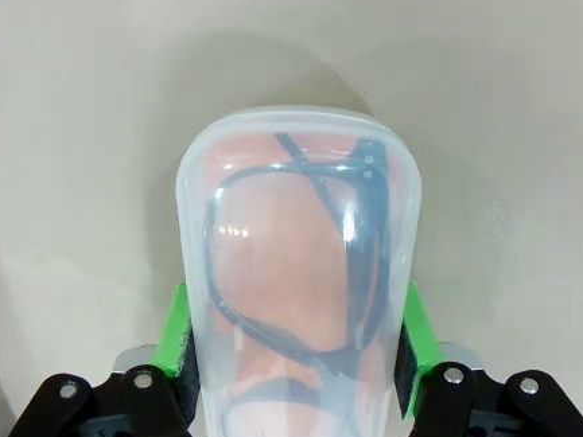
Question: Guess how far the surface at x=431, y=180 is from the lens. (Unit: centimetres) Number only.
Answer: 14.2

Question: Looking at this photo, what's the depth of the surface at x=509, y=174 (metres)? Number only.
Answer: 0.141

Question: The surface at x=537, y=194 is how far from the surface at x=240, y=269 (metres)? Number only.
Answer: 0.097

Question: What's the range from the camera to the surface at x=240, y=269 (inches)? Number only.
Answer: 4.9

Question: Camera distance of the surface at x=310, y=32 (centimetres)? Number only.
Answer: 12.4

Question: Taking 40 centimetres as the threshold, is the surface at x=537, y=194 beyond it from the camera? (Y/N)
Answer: N

